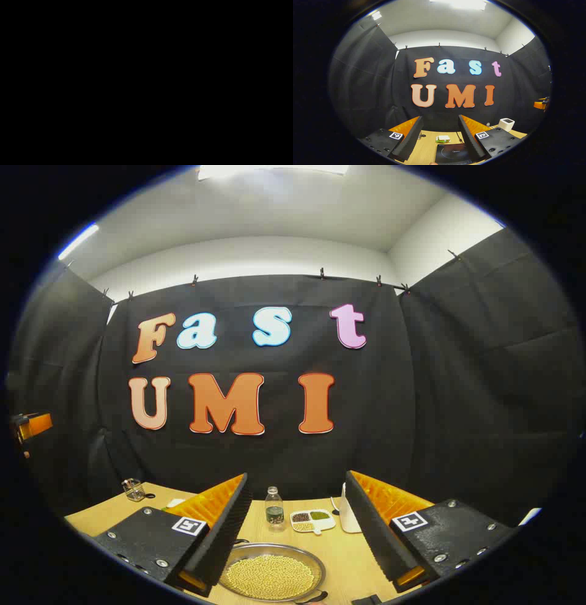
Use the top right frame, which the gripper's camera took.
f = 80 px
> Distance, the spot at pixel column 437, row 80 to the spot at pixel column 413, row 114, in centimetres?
roughly 54.1 centimetres
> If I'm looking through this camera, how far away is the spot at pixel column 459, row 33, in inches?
roughly 80.5 inches
